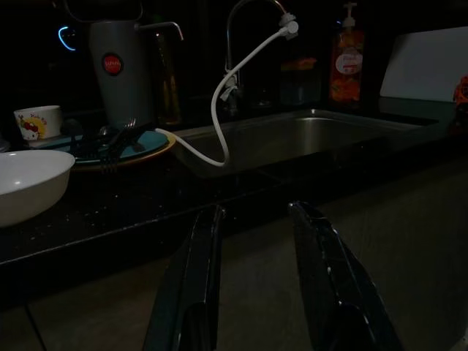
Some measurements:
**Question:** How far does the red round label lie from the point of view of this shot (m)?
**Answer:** About 0.625 metres.

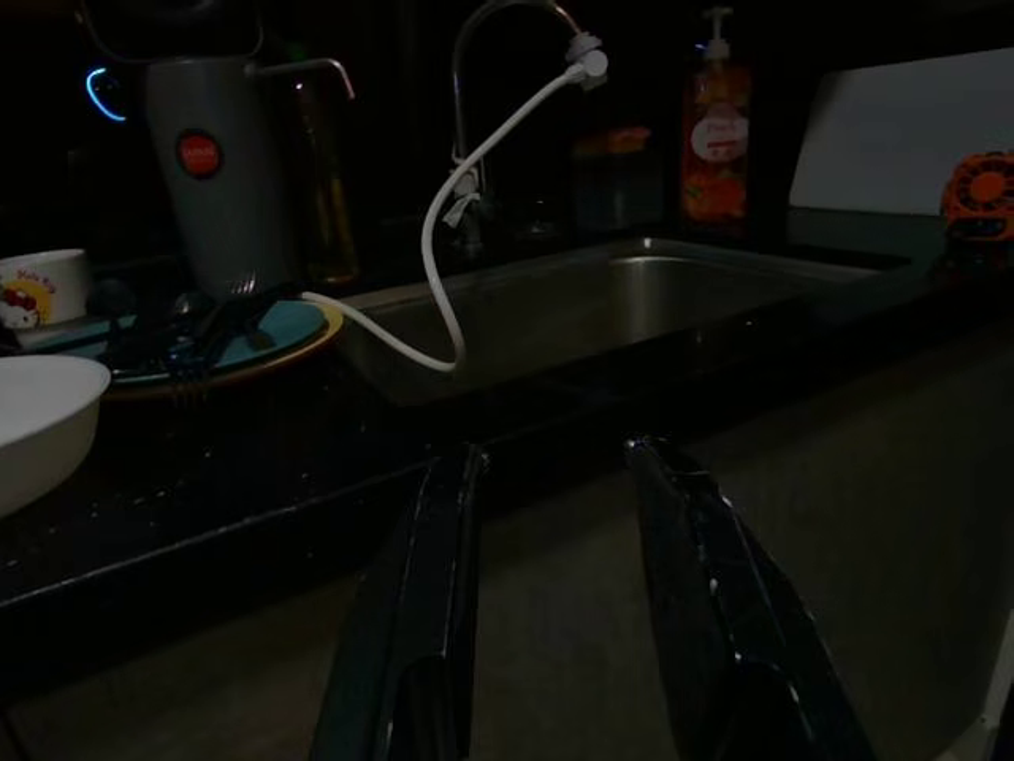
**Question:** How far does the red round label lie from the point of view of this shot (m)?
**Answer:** About 0.612 metres.

